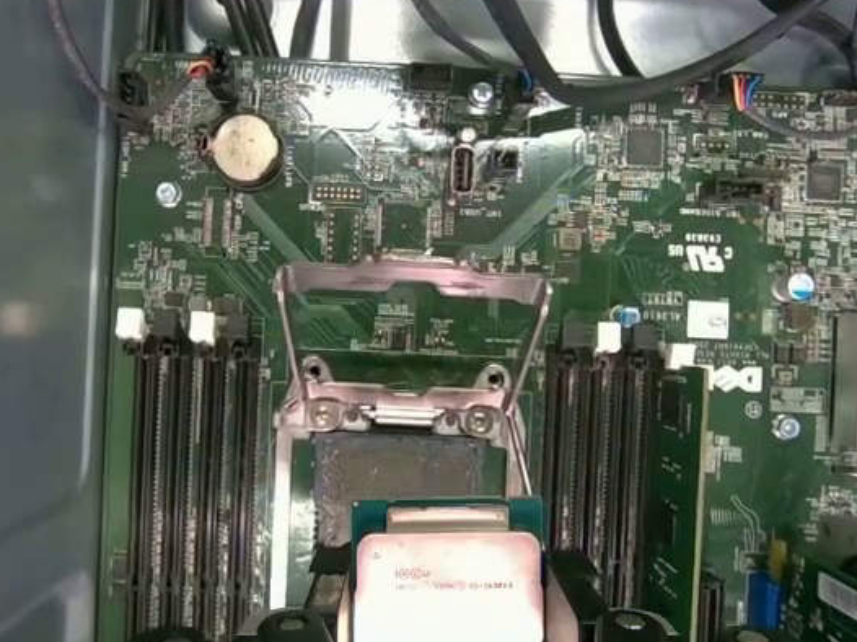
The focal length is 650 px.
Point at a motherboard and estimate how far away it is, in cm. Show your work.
Pixel: (672, 240)
Endpoints: (111, 354), (836, 354)
Size in the image = 836 − 111 = 725 px
Real size ≈ 22.7 cm
Distance = focal length × real size ÷ size in the image = 650 × 22.7 ÷ 725 = 20.4 cm
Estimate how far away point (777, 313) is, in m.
0.203
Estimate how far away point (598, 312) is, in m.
0.202
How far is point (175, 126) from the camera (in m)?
0.198
